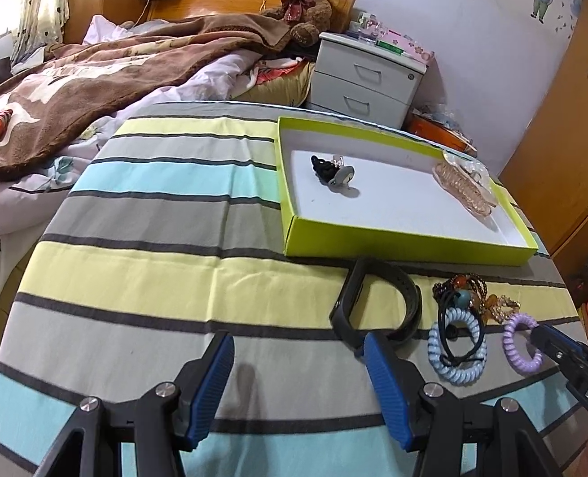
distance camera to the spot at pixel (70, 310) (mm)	122
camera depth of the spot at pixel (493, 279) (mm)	210
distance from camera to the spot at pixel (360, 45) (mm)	790
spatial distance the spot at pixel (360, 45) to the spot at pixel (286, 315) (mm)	1007
